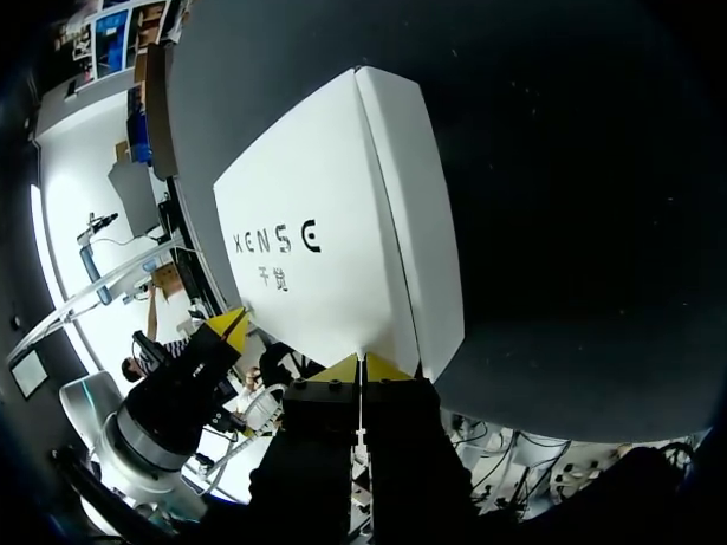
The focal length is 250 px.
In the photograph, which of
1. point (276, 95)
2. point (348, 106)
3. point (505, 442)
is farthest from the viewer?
point (505, 442)

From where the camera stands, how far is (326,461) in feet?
0.17

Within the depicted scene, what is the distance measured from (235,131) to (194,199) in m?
0.33

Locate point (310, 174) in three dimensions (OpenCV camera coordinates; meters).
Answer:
(-0.021, -0.038, 0.090)

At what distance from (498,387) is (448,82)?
164 millimetres

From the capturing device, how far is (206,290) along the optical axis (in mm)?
1126

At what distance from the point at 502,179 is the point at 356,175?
5.9 cm

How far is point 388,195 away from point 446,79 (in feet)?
0.21

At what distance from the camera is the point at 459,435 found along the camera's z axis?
89.1cm

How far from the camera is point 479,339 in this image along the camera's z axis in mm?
123

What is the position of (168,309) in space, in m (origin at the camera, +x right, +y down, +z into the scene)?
(-2.477, 0.475, 2.431)

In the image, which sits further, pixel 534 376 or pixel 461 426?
pixel 461 426

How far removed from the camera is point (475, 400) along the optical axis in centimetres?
14.3

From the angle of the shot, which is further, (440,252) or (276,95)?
(276,95)

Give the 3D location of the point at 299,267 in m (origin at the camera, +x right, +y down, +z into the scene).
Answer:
(-0.031, -0.002, 0.117)

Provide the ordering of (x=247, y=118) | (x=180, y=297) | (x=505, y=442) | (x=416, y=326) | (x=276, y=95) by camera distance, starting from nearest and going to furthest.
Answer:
(x=416, y=326) < (x=276, y=95) < (x=247, y=118) < (x=505, y=442) < (x=180, y=297)

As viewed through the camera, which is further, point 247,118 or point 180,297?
point 180,297

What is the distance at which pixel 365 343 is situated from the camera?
103 millimetres

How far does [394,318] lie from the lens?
3.47 inches

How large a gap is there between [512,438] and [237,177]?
1239 millimetres

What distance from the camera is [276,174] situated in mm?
106

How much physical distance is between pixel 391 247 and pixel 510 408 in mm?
137

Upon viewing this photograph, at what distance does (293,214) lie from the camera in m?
0.11
